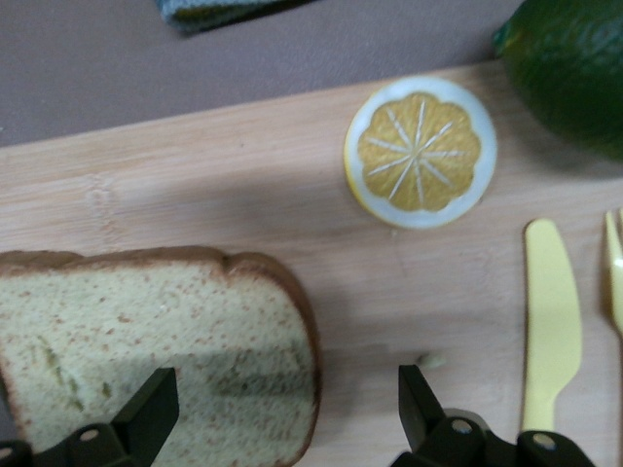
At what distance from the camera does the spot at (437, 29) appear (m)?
Depth: 0.149 m.
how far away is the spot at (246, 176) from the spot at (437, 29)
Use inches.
Roughly 3.8 in in a straight line.
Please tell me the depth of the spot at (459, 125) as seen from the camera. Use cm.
Maybe 14.2 cm.
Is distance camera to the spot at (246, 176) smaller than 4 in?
No
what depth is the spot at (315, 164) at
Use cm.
I'd say 15.3 cm.
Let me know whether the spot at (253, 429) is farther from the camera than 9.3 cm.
Yes
